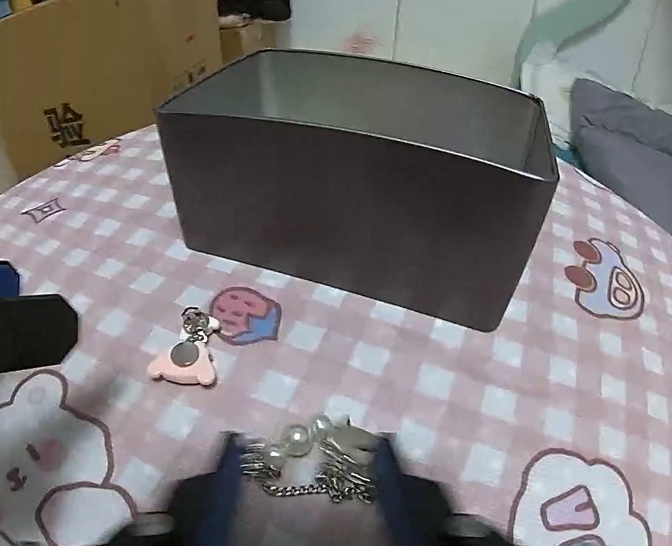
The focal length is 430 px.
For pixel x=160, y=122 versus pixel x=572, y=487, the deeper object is pixel x=160, y=122.
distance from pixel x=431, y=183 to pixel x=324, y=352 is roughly 6.6 centimetres
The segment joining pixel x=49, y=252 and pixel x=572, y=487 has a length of 24.3 centimetres.
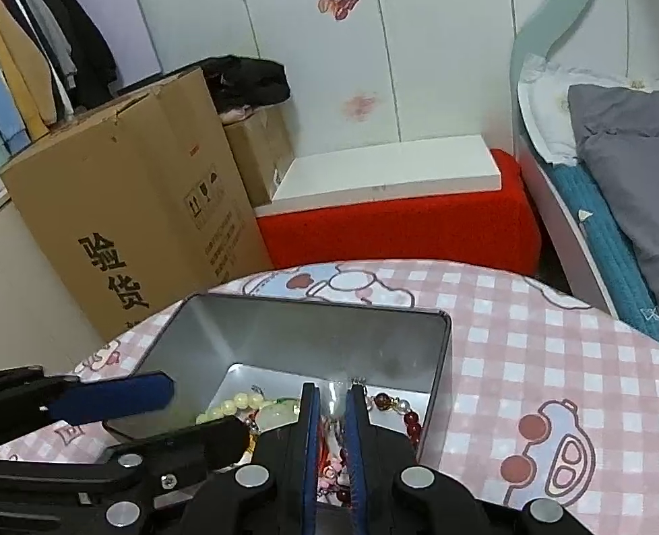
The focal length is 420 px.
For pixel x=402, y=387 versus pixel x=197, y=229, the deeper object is pixel x=197, y=229.
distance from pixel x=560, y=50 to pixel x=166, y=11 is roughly 122.4 centimetres
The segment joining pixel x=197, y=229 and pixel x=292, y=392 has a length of 64.8 centimetres.
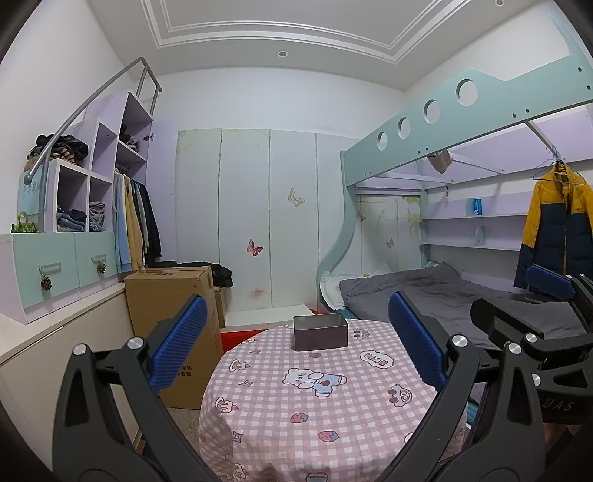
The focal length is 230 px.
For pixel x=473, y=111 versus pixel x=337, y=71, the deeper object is pixel x=337, y=71.
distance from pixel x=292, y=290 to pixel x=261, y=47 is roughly 207.8 centimetres
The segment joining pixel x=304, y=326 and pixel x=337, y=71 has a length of 229.6 centimetres.
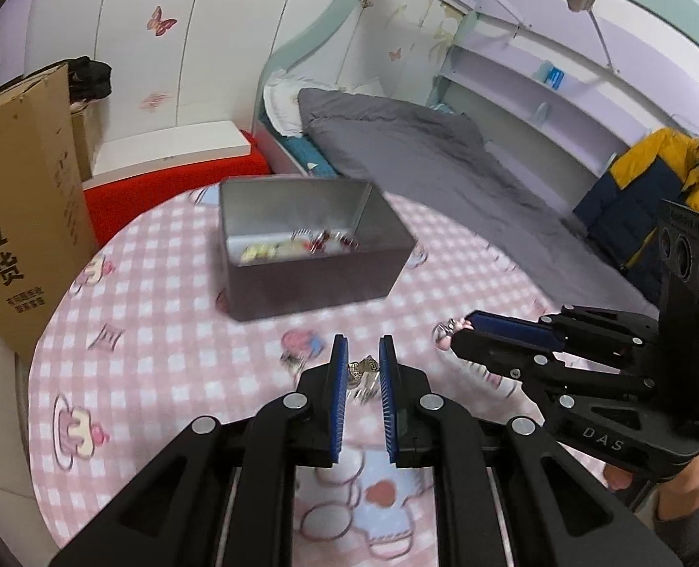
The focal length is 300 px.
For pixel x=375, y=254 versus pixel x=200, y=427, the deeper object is pixel x=375, y=254.
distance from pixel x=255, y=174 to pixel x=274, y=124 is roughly 22.5 centimetres
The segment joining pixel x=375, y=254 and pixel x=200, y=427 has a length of 16.8 centimetres.
